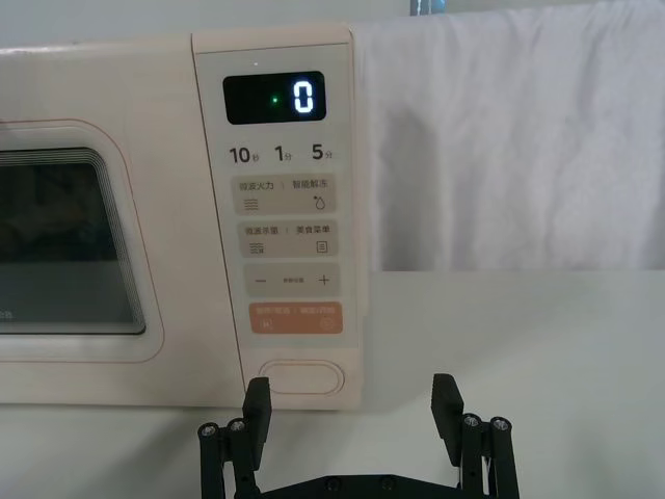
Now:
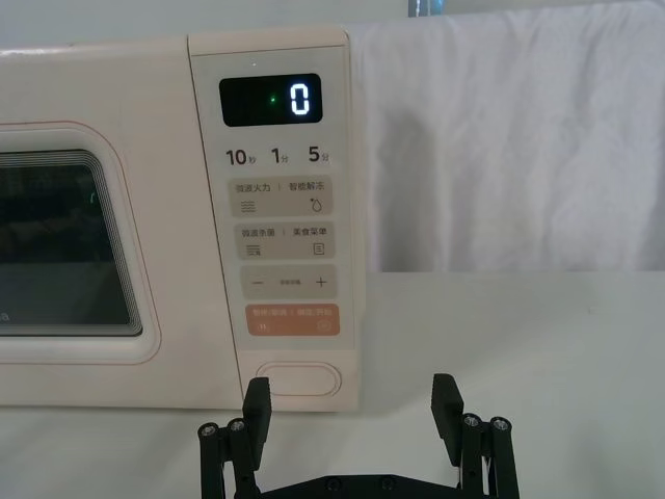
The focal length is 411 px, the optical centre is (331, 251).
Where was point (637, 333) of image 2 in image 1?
[639, 332]
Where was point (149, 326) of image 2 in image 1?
[152, 325]
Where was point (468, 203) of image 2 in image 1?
[469, 202]
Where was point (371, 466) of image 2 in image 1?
[374, 464]
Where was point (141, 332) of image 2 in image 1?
[144, 330]
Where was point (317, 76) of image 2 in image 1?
[321, 74]
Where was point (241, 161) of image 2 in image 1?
[245, 159]
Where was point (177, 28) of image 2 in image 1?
[178, 27]
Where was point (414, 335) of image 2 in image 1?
[416, 334]
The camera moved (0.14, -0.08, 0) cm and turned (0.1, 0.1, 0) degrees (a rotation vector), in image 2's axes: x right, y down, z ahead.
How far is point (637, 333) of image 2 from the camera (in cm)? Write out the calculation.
Match in image 1: (639, 332)
Lens distortion: small
Corrected for the turn = (639, 332) rotated by (-0.1, -0.1, 0) degrees = (638, 333)
Parallax in x = 638 - 637 = 1 px, too small to triangulate
Depth by eye: about 37.6 cm
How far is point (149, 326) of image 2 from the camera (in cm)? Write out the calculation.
Match in image 1: (152, 325)
Lens distortion: small
Corrected for the turn = (152, 325) rotated by (-0.1, -0.1, 0) degrees = (151, 326)
Parallax in x = 151 - 149 = 2 px, too small to triangulate
Depth by eye: about 27.0 cm
